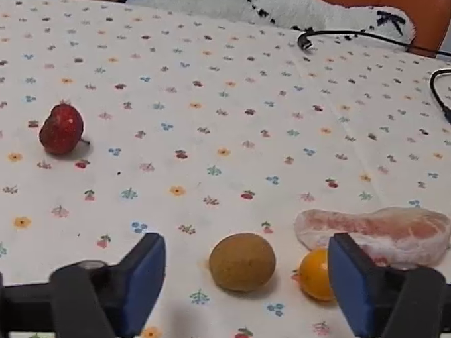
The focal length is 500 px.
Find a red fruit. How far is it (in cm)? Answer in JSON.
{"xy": [64, 128], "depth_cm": 23.9}
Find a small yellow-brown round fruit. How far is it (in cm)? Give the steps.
Pixel: (241, 262)
Edge pixels: (209, 262), (275, 262)
Span in pixels = 275 - 209 = 66 px
True span ≈ 2.7 cm
Depth = focal length × true span / span in pixels = 500 × 2.7 / 66 = 20.5 cm
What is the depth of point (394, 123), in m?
0.365
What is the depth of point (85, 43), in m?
0.361
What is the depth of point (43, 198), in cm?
21.9
